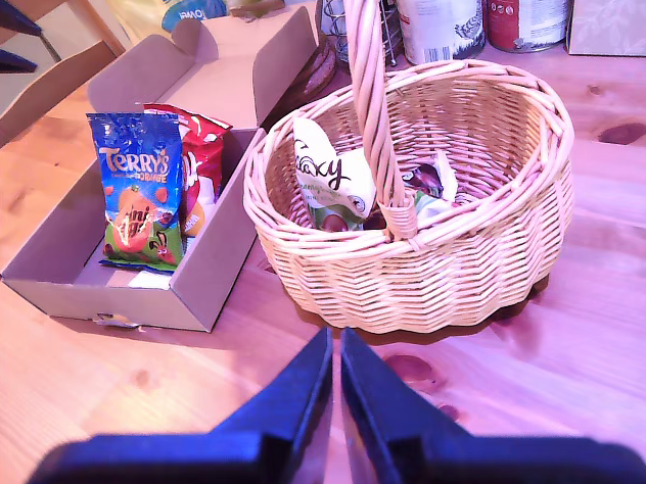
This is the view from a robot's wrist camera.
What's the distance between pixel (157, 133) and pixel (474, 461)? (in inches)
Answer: 17.2 in
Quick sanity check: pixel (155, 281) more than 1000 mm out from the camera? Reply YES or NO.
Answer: NO
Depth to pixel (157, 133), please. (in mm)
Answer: 434 mm
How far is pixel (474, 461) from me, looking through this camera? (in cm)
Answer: 5.3 cm
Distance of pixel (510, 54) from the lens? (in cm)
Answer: 54.9 cm
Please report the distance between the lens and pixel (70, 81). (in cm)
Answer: 85.9 cm
